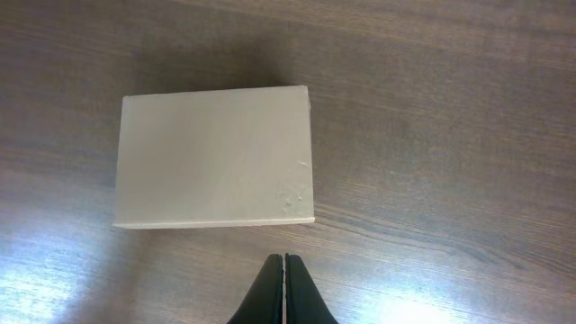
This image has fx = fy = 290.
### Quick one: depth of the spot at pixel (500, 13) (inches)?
~15.5 in

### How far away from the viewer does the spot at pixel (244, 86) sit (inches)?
~16.0 in

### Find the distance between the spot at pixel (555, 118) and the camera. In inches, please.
~15.4 in

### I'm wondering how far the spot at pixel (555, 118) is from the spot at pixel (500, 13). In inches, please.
~6.3 in

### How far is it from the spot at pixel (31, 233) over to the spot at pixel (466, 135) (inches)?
~24.7 in

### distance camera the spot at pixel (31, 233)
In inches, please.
~16.4 in

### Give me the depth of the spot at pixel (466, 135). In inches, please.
~15.5 in

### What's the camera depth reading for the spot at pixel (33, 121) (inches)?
~16.4 in

